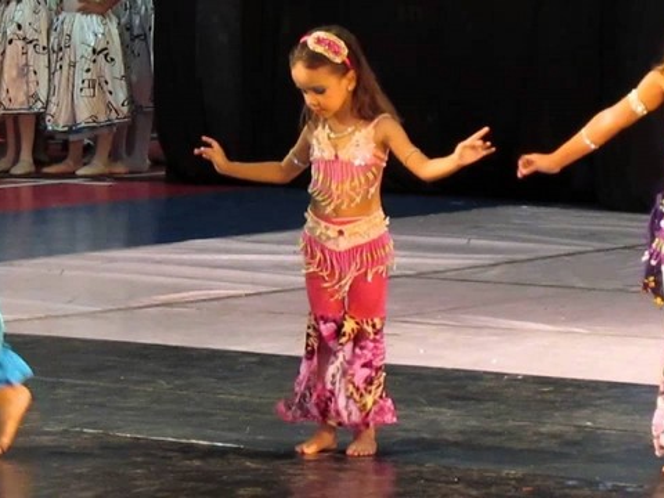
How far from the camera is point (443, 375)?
10.4 m

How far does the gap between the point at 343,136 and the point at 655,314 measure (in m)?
4.41

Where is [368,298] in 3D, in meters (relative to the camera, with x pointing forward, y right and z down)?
(8.51, 0.11, 0.15)

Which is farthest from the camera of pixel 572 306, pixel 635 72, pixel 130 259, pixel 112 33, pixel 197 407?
pixel 112 33

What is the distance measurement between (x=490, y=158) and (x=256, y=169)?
1133 cm

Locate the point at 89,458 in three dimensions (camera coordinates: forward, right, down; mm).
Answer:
(8391, -708, 612)

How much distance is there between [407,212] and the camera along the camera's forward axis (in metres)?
19.1

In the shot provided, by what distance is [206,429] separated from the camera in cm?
901

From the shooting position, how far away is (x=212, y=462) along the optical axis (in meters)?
8.29

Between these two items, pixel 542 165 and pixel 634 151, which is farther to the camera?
pixel 634 151

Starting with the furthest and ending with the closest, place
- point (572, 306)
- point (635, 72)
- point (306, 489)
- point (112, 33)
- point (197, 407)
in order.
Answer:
point (112, 33), point (635, 72), point (572, 306), point (197, 407), point (306, 489)

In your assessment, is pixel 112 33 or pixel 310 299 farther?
pixel 112 33

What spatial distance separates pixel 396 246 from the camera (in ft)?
53.5

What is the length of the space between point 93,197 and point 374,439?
1208 centimetres

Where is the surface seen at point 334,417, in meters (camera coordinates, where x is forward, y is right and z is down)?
(8.49, 0.01, 0.50)

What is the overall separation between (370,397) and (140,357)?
265 cm

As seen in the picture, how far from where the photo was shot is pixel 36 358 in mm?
10939

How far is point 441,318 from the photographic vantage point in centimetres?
1253

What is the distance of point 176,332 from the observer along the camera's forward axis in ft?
39.3

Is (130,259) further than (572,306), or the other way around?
(130,259)

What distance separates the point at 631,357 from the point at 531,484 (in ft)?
10.8

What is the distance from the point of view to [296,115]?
21.2 metres

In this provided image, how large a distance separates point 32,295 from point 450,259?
2.86m
